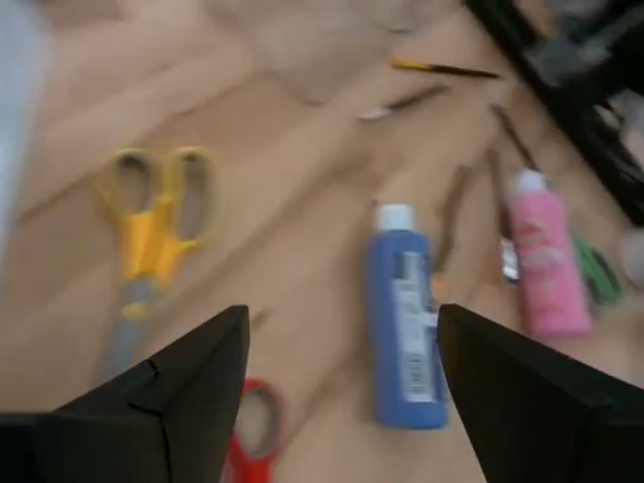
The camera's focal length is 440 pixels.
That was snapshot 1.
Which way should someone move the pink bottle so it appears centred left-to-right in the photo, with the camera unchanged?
left

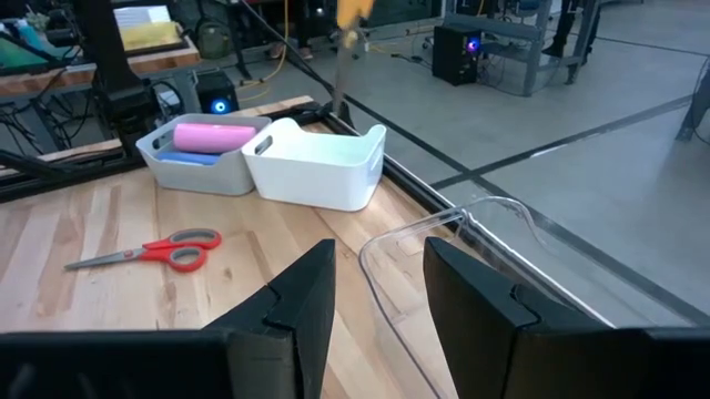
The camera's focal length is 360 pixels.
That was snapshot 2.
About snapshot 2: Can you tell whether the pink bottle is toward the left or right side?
left

